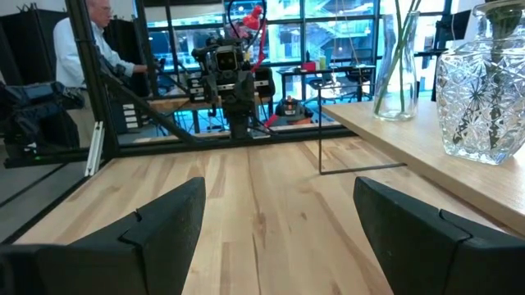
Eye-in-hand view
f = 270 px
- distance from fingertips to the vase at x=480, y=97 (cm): 20.4
